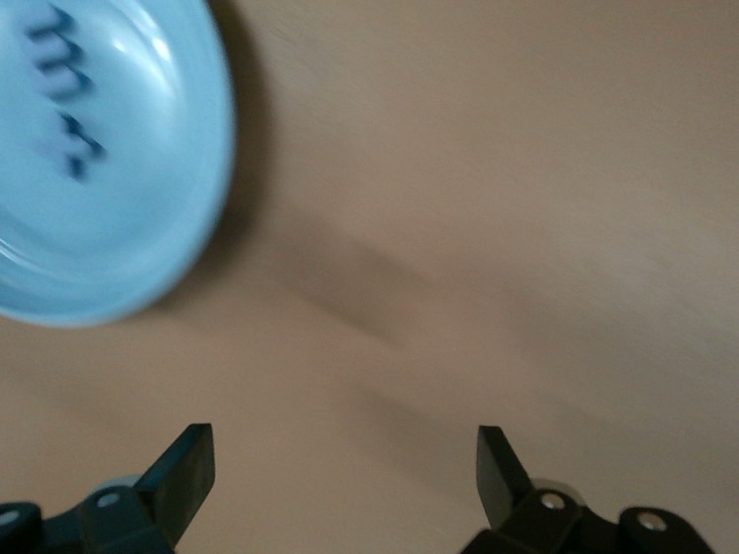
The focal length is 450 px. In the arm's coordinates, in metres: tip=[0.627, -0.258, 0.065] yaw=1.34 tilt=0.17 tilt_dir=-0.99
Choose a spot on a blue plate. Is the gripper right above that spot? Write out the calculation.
Blue plate: at (111, 210)
Where the gripper would land: (368, 374)
Gap right in the picture ≈ -0.127 m
Gap up in the picture ≈ 0.086 m
Picture right, in the arm's axes = (cos(yaw), sin(yaw)) = (cos(1.34), sin(1.34)) = (0.229, 0.973)
Picture up, in the arm's axes = (-sin(yaw), cos(yaw)) = (-0.973, 0.229)
Move = gap right · picture right + gap up · picture up = -0.127 · (0.229, 0.973) + 0.086 · (-0.973, 0.229) = (-0.113, -0.104) m
Goal = tip + move = (0.627, -0.258) + (-0.113, -0.104) = (0.514, -0.362) m
Distance to move = √((-0.113)² + (-0.104)²) = 0.154 m
Lined up (within 0.02 m)? 0.154 ≥ 0.02, so no
